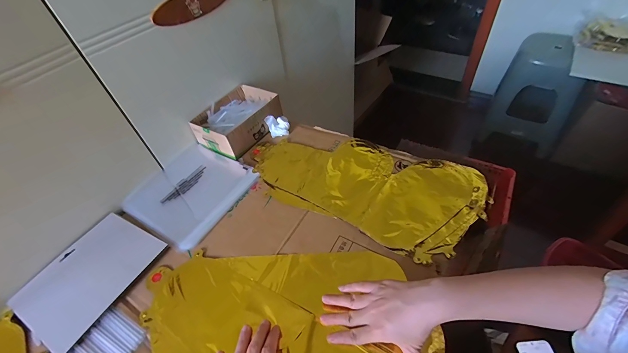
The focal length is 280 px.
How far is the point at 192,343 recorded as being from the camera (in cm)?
39.3

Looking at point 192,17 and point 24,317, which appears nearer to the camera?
point 24,317

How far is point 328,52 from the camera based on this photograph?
1.389 meters

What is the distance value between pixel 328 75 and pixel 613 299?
135.3cm

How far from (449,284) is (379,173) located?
10.75 inches

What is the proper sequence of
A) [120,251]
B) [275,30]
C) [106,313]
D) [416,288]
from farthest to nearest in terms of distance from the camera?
[275,30]
[120,251]
[106,313]
[416,288]

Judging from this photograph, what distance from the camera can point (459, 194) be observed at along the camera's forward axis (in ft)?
1.732

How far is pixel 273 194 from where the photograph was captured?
22.31 inches

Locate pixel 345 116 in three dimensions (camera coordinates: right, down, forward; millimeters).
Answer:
(170, -327, 1539)

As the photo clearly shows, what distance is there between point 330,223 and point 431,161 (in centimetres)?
26.4

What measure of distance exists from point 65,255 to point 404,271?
0.589 m

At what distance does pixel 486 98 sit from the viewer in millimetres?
2177

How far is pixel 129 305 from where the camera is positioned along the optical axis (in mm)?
440

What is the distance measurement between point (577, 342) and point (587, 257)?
0.601 m

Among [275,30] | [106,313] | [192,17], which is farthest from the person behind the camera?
[275,30]

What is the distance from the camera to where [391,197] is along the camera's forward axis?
531mm

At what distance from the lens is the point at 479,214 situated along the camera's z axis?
0.509 metres

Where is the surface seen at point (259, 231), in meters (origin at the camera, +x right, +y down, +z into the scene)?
(-0.098, 0.099, 0.510)

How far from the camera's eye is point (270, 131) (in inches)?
27.07

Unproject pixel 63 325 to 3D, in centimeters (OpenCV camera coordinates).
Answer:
(-37.4, 22.2, 42.1)

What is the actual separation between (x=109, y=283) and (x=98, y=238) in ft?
0.341

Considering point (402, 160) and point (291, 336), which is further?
point (402, 160)
